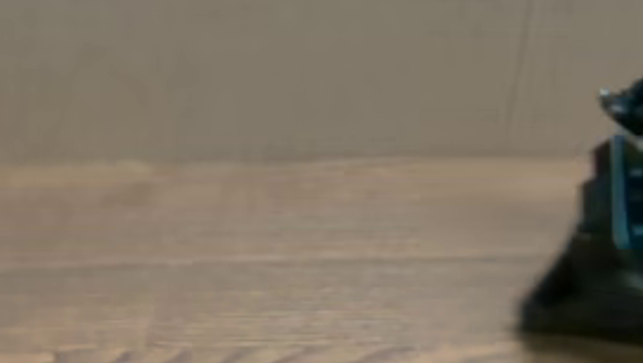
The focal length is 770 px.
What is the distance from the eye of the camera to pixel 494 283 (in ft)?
1.507

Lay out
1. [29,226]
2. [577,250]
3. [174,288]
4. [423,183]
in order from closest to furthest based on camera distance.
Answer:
1. [577,250]
2. [174,288]
3. [29,226]
4. [423,183]

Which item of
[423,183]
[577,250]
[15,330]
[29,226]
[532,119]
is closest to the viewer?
[577,250]

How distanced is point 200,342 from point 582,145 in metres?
0.387

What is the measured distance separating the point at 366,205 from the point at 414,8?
149 mm

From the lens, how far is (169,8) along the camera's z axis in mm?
560

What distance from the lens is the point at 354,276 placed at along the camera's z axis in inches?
18.20

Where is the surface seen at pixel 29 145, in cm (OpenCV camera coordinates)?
(-22.9, -2.8, 59.5)

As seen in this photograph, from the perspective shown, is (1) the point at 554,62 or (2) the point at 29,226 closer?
(2) the point at 29,226

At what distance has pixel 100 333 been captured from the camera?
40.0cm

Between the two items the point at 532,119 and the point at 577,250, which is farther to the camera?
the point at 532,119

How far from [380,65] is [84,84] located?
223 millimetres

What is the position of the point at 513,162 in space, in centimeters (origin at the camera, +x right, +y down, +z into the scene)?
(15.0, -1.3, 62.5)

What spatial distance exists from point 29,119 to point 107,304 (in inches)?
8.79

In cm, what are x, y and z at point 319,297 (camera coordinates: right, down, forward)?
(-0.2, 6.7, 43.9)

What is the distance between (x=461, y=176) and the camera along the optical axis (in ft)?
1.962

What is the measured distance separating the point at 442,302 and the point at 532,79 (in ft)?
0.807

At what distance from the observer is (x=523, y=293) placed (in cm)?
45.2

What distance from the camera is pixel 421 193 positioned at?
570 mm

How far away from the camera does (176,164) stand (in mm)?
602

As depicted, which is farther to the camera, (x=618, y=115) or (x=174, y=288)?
(x=174, y=288)

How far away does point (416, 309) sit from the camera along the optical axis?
43.2 cm

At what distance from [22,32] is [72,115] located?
0.070m
